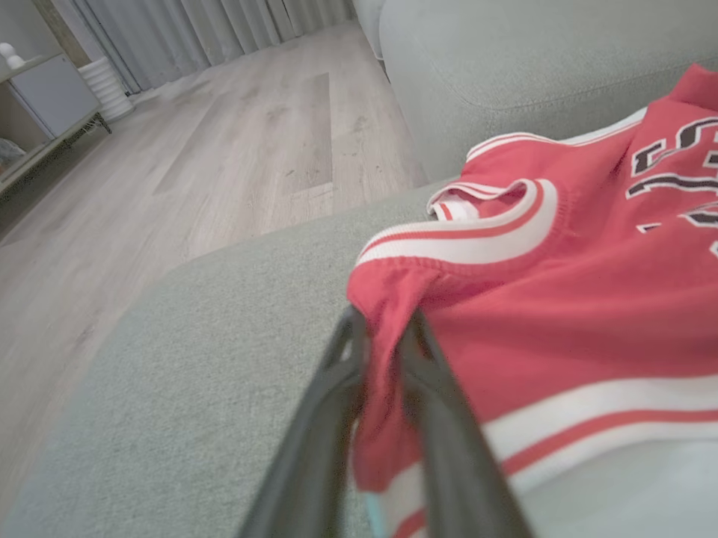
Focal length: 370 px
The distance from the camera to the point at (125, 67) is 303.1 cm.
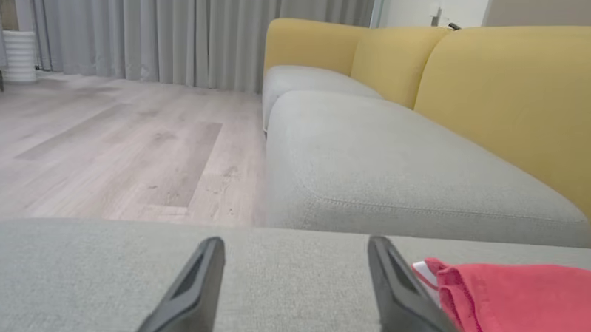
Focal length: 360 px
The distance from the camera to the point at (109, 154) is 153.7 cm.
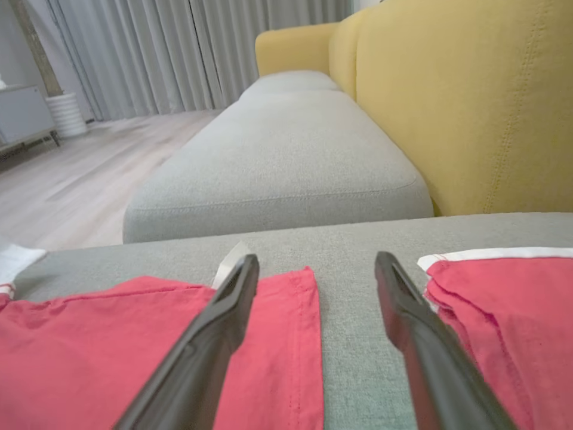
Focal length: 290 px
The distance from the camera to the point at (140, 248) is 33.8 cm.
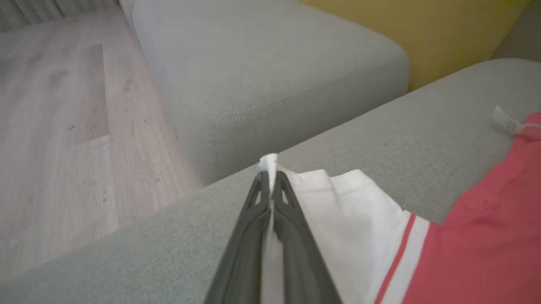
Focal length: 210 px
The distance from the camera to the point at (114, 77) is 111.2 cm.
